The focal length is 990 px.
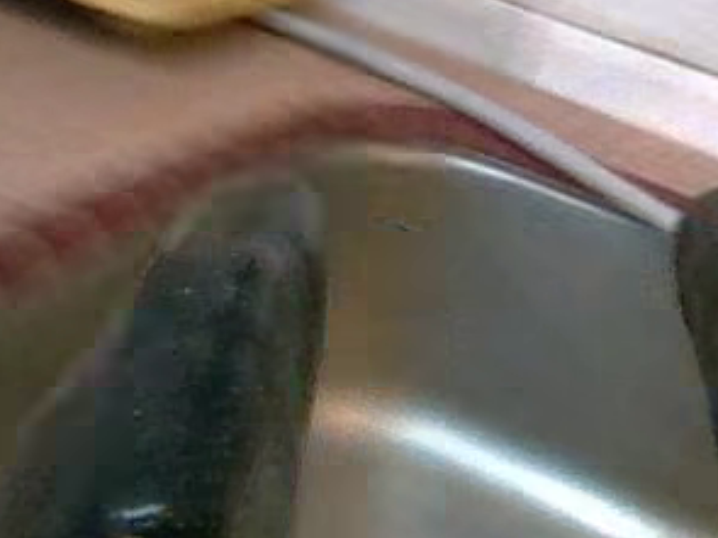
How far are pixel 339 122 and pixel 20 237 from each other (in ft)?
0.51

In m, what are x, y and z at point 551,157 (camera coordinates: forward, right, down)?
(0.399, 0.081, -0.047)

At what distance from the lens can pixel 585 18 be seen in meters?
0.45

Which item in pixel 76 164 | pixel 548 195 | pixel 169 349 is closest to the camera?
pixel 169 349

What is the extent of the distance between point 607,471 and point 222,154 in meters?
0.21

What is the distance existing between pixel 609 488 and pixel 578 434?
0.084ft

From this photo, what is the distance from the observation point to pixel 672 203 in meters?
0.38

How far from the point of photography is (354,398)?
423 millimetres

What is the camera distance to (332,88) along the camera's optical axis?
419mm

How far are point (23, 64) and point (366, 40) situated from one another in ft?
0.57

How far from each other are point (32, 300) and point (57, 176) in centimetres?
5.3

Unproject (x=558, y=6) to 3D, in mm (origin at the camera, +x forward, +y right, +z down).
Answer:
(456, 97, -128)

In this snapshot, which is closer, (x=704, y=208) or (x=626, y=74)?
(x=704, y=208)

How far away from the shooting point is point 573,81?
0.46 metres

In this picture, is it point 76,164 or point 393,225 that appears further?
point 393,225

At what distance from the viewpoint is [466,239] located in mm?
408

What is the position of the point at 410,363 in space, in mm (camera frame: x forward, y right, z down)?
(425, 23, 40)

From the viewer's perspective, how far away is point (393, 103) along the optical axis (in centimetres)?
41.9

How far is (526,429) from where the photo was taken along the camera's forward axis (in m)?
0.42

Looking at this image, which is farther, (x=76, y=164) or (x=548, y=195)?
(x=548, y=195)

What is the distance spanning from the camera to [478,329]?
16.45 inches

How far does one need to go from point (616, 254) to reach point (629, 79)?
111 millimetres

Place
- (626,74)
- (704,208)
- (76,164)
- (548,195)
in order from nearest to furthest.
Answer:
(704,208) < (76,164) < (548,195) < (626,74)
